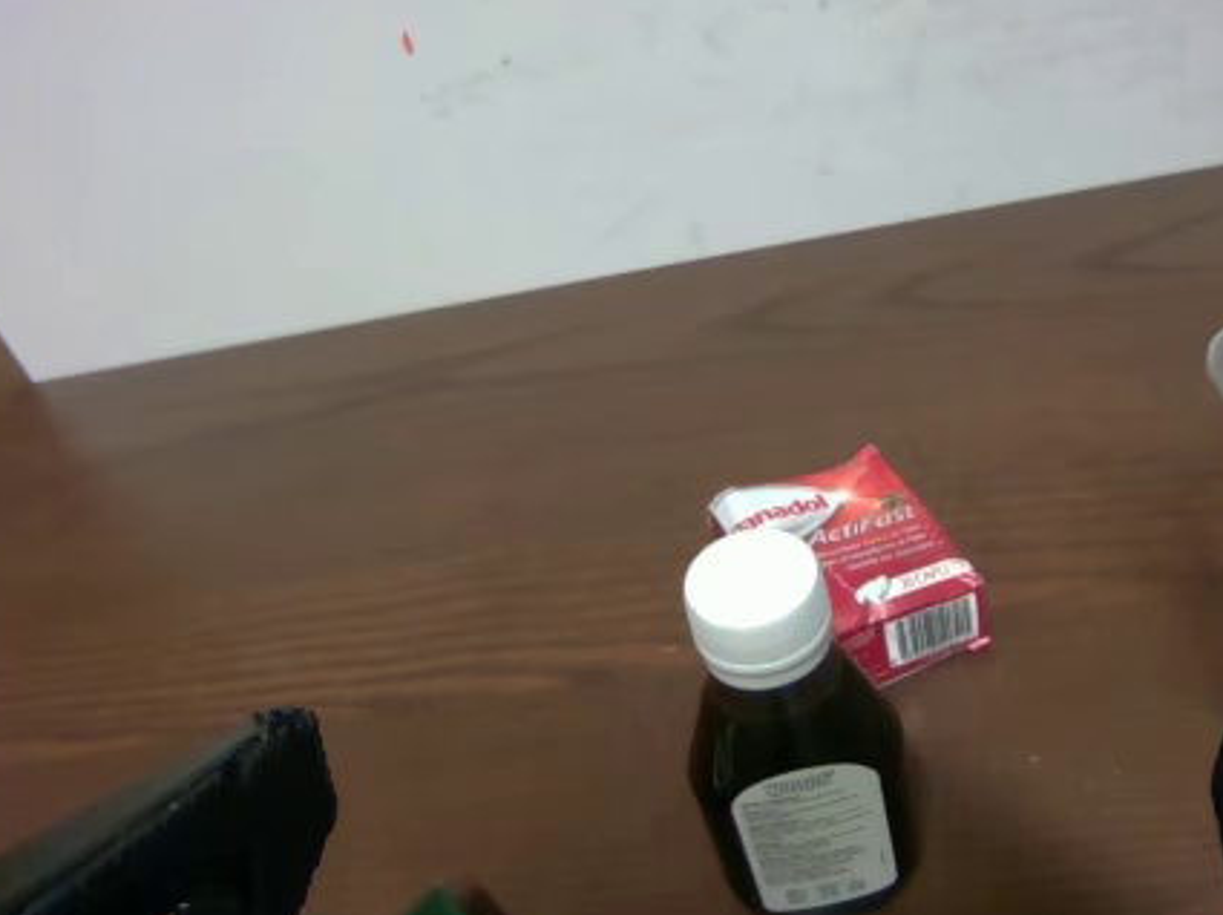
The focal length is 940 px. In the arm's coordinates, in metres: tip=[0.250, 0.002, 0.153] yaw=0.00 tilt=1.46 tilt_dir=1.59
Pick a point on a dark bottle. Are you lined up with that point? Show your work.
Dark bottle: pixel (795, 743)
Spot straight below the gripper: below the image
Offset right in the image ~ -0.004 m
Offset up in the image ~ 0.073 m
Image right, in the arm's axes = (cos(yaw), sin(yaw)) = (cos(0.00), sin(0.00)) = (1.000, 0.000)
Image up, in the arm's axes = (-sin(yaw), cos(yaw)) = (0.000, 1.000)
Move = offset right * image right + offset up * image up = -0.004 * (1.000, 0.000) + 0.073 * (0.000, 1.000) = (-0.004, 0.073) m
Target = tip + move = (0.250, 0.002) + (-0.004, 0.073) = (0.246, 0.075) m
Length of the move = sqrt((-0.004)**2 + 0.073**2) = 0.073 m
Lined up (within 0.02 m)? 0.073 >= 0.02, so no
